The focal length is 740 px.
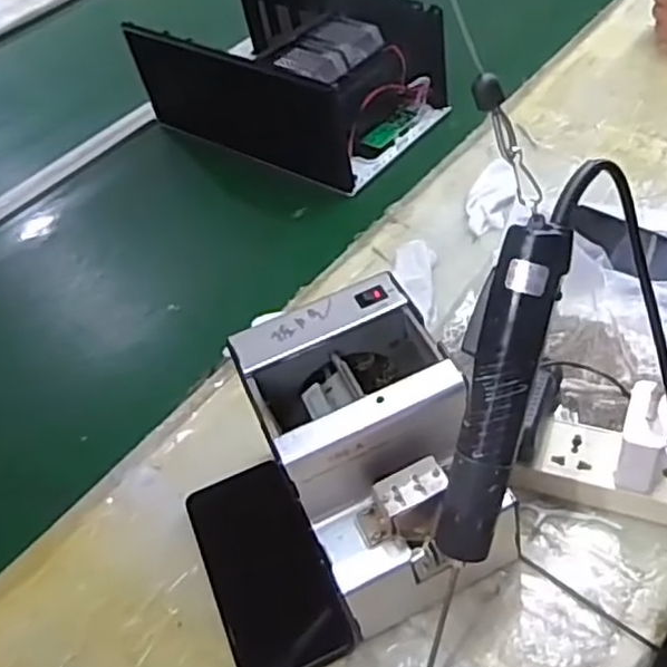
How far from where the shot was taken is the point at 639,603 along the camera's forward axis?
469 mm

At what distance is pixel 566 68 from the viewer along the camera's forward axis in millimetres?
924

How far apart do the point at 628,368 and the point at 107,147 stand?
0.727 meters

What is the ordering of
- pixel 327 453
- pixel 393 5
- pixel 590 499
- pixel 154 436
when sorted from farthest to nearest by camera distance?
pixel 393 5 → pixel 154 436 → pixel 590 499 → pixel 327 453

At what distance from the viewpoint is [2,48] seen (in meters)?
1.373

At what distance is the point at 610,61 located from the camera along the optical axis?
3.040ft

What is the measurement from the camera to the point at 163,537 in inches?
22.47

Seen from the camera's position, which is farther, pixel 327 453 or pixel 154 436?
pixel 154 436

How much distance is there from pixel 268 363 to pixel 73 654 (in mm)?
242

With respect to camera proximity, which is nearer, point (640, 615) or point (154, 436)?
point (640, 615)

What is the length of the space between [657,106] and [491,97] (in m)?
0.618

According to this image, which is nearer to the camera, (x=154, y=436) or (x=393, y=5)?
(x=154, y=436)

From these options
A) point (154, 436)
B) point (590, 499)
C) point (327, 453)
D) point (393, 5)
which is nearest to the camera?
point (327, 453)

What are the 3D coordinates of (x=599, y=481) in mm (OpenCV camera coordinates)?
(191, 106, 506)

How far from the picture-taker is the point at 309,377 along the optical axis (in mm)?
511

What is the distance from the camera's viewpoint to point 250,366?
49.9 centimetres

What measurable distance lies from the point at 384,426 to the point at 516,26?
1.404 metres

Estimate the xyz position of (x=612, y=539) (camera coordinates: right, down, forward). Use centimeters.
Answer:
(20.1, 14.7, 50.4)

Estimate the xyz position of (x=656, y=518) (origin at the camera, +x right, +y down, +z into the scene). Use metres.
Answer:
(0.229, 0.130, 0.495)

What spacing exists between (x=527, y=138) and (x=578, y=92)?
0.112 metres

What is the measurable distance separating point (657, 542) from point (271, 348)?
301mm

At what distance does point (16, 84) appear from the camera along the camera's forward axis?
141.2 cm

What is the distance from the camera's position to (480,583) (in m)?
0.507
